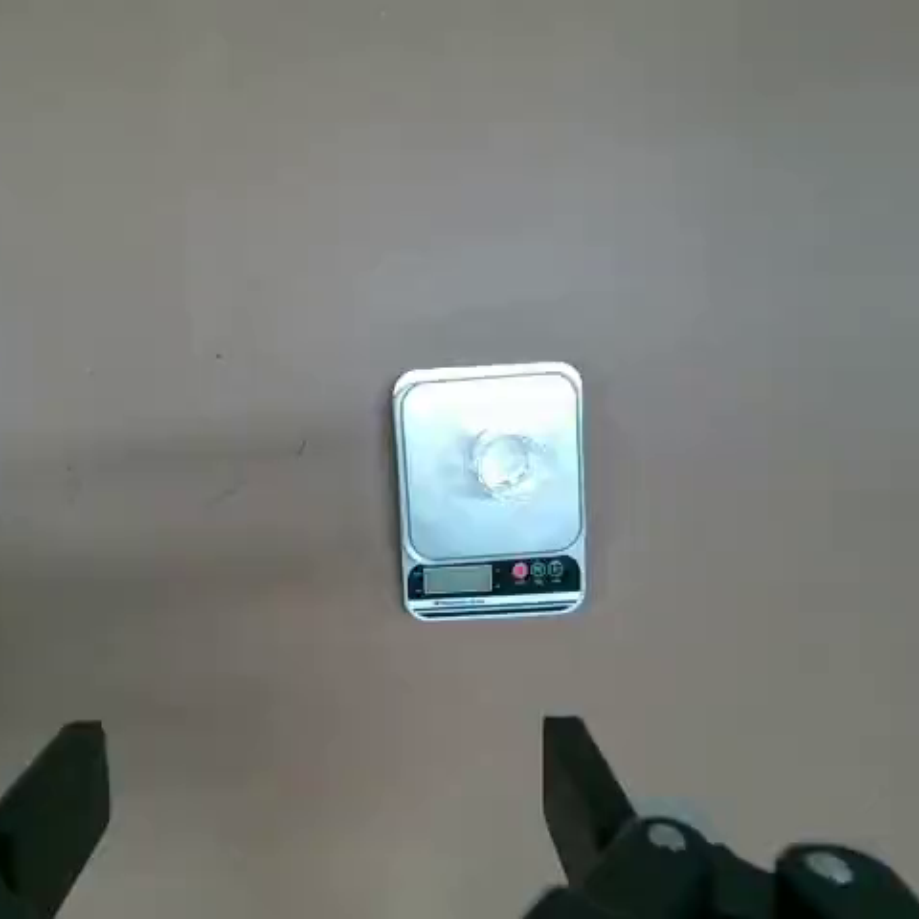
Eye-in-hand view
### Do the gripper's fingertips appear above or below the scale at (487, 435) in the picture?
below

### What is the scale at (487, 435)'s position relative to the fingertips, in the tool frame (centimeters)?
9.5 right / 2.7 up / 41.8 forward

